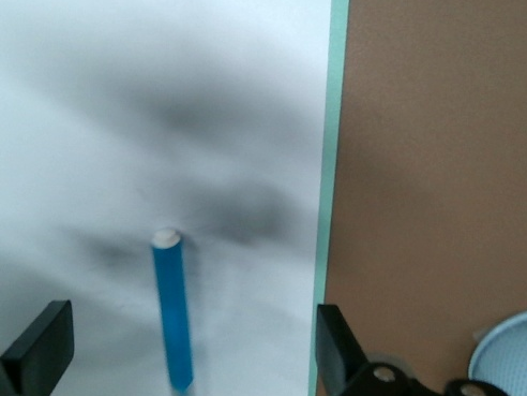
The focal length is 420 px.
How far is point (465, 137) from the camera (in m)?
0.220
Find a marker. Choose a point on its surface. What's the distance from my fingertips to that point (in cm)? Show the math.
Where the fingertips would meet: pixel (198, 314), depth ≈ 16.4 cm
Marker: pixel (166, 244), depth ≈ 22.1 cm
Forward = object depth - fingertip depth = 22.1 - 16.4 = 5.7 cm
Right of the fingertips ≈ -2.1 cm
Down from the fingertips ≈ -1.6 cm
Total distance = √(forward² + right² + down²) = √(5.7² + (-2.1)² + (-1.6)²) = 6.3 cm
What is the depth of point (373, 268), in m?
0.240
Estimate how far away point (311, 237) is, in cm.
23.2
